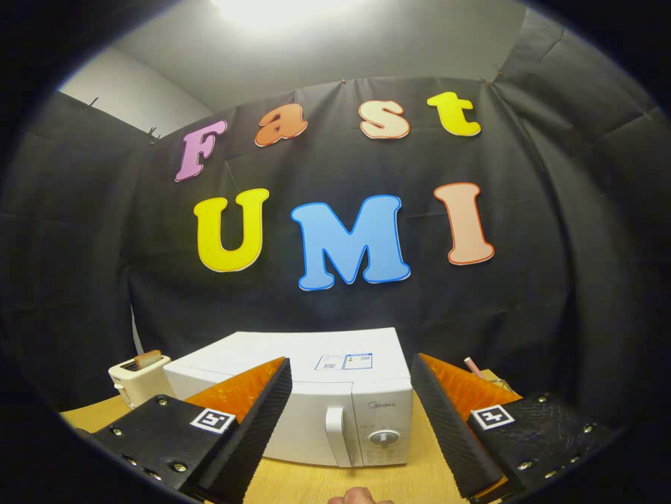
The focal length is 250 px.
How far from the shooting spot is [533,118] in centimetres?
52.8

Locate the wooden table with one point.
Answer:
(309, 494)

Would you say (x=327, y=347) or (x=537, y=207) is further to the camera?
(x=537, y=207)

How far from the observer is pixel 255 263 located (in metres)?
0.766

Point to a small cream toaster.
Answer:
(137,378)

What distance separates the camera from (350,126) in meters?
0.774

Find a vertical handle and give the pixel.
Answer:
(336, 434)

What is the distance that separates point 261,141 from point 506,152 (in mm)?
898

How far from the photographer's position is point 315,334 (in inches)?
20.43

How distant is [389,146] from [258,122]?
56.4 cm

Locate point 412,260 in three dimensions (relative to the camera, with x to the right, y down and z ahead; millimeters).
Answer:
(216, 27, 670)

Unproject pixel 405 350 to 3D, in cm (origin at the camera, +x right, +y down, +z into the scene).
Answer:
(19.8, 32.3, 63.4)

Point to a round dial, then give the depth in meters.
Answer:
(384, 436), 0.222 meters

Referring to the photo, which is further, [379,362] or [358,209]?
[358,209]

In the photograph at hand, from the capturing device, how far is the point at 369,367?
0.984 ft

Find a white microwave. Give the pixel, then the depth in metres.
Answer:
(316, 389), 0.256 metres

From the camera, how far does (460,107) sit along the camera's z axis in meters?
0.704

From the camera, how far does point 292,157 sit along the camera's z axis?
0.796 meters

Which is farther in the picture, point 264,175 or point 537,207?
point 264,175

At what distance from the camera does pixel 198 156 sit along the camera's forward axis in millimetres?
891

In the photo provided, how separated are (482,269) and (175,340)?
1.157 m

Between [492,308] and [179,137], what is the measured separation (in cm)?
156.9
